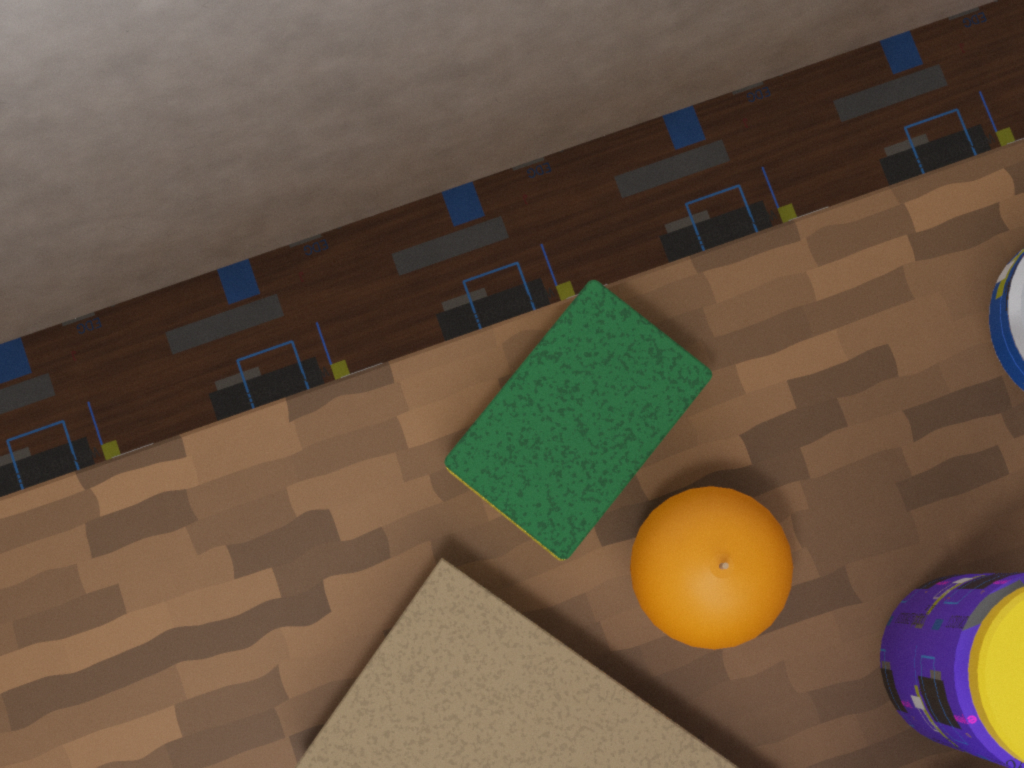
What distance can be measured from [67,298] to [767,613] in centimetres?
110.1

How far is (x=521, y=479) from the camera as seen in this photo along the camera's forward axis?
2.123 feet

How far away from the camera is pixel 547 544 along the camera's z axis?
2.111 feet

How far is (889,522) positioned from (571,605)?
0.148 metres

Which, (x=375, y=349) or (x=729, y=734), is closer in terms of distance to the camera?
(x=729, y=734)

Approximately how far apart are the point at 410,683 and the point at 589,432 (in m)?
0.131

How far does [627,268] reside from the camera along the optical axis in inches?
64.43

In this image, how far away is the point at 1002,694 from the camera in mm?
530

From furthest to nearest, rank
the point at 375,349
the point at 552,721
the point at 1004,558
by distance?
the point at 375,349 > the point at 1004,558 > the point at 552,721

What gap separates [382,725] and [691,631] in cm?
13.5

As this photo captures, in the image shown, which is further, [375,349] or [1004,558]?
[375,349]

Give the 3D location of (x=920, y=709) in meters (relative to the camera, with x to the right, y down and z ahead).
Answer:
(0.167, 0.133, 0.610)

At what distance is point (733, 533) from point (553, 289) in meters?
1.036

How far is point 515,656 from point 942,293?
25.8 cm

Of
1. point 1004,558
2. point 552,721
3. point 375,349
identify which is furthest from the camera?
point 375,349

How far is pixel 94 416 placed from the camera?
5.284 feet

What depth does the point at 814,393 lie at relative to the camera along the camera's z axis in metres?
0.681

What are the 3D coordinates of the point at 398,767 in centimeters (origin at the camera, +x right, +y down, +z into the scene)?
(-4.7, 16.0, 62.2)

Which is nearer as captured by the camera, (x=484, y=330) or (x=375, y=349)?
(x=484, y=330)

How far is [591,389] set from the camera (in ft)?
2.142

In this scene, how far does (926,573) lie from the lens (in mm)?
670

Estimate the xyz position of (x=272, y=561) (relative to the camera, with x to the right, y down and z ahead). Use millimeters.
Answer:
(-107, 79, 669)

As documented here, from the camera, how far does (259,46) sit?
109.6 centimetres
